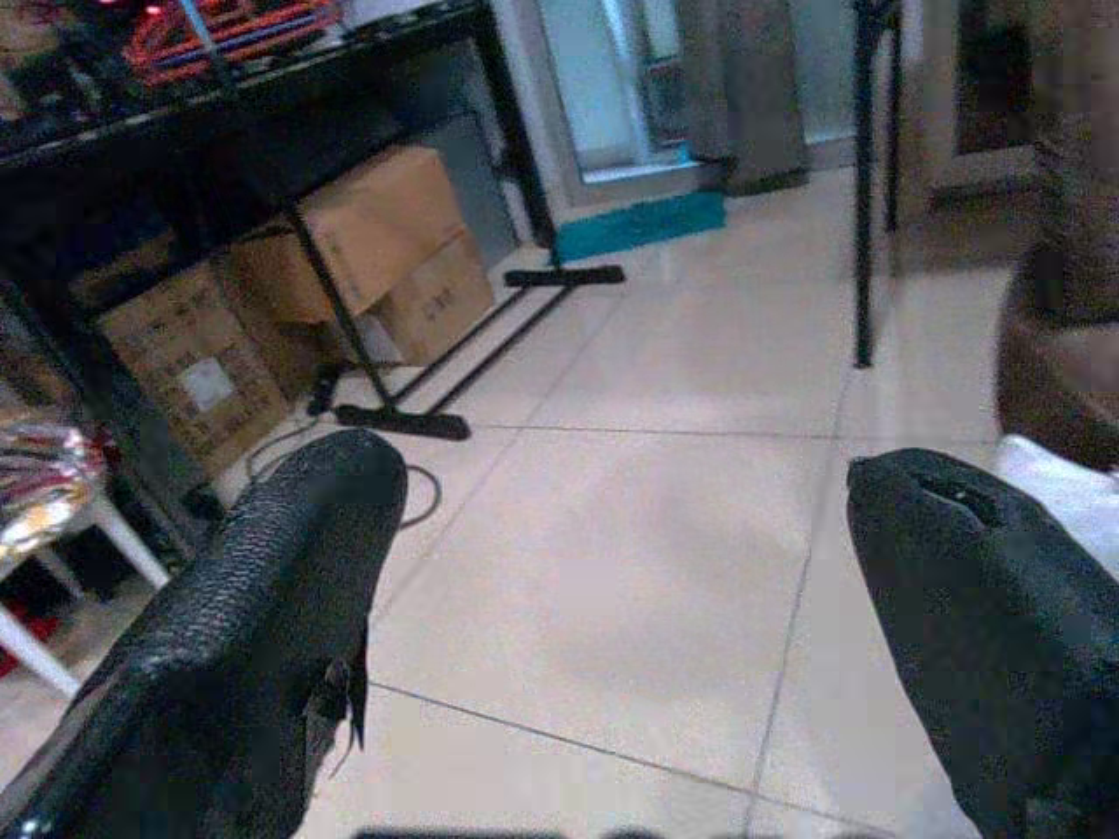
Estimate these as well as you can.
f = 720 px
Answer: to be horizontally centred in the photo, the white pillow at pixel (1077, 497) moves left.
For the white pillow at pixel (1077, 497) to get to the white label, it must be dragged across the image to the left.
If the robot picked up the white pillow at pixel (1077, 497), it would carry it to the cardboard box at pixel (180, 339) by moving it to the left in the frame.
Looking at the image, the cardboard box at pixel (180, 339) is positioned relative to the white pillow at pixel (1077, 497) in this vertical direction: up.
